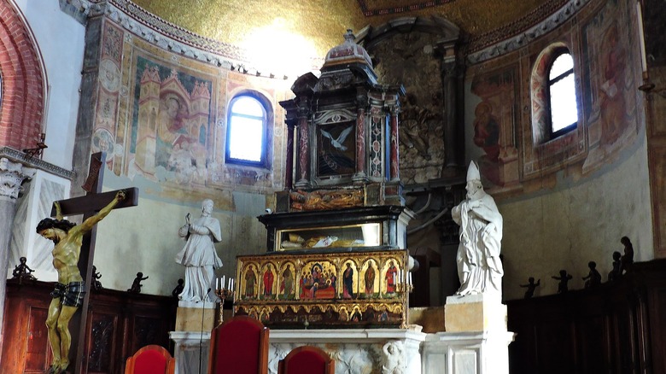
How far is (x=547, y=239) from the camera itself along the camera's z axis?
44.2 feet

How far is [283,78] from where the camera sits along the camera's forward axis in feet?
54.7

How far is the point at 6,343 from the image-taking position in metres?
11.6

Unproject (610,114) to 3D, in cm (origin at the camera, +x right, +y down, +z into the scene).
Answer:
(450, -117, 1206)

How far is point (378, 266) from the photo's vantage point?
452 inches

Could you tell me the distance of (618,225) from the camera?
37.7 feet

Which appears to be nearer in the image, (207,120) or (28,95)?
(28,95)

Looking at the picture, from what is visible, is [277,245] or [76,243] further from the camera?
[277,245]

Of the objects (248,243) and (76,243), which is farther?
(248,243)

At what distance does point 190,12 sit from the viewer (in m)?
15.7

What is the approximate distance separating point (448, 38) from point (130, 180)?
7.15m

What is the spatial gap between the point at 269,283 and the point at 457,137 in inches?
213

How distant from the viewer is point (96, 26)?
14039 millimetres

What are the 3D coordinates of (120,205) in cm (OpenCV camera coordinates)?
(-224, 19, 785)

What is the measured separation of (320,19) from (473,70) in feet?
11.8

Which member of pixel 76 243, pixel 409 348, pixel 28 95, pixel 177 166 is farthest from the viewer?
pixel 177 166

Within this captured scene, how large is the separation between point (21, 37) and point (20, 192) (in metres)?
2.66

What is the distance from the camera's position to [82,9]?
45.5 ft

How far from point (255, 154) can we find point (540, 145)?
240 inches

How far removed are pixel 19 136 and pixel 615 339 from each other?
10035mm

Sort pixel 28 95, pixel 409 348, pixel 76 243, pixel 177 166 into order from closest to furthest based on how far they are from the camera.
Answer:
pixel 76 243 < pixel 409 348 < pixel 28 95 < pixel 177 166

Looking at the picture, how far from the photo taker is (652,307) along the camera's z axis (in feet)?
31.2

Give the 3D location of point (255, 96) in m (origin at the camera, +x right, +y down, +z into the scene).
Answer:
(-1.73, -2.01, 16.59)
